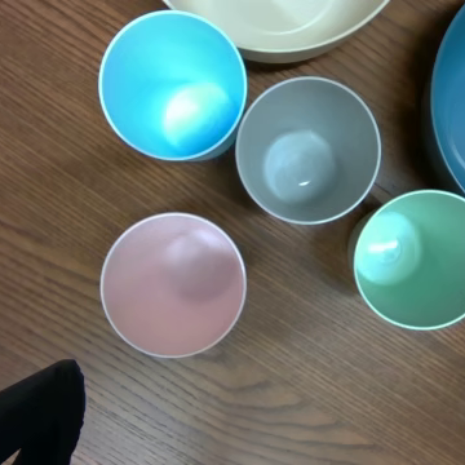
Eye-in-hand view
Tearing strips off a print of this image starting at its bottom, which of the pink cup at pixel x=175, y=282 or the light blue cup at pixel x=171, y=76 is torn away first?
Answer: the pink cup
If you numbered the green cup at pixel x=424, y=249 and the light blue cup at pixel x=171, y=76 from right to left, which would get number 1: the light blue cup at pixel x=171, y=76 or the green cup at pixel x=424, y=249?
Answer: the green cup
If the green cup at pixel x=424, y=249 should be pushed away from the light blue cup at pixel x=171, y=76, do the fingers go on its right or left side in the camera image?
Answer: left
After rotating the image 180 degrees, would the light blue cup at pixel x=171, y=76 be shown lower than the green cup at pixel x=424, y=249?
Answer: yes
